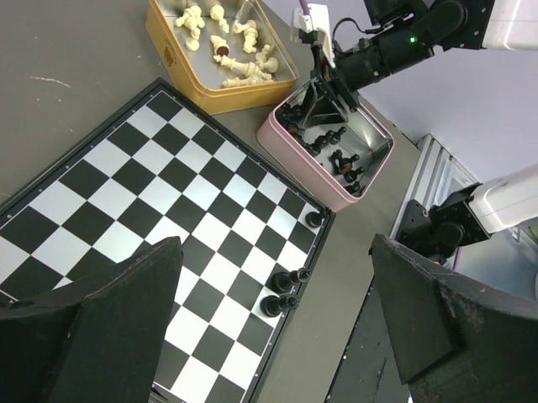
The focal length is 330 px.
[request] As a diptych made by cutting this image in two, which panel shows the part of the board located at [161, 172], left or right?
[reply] left
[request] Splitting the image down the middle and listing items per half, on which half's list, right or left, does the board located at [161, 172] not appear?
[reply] right
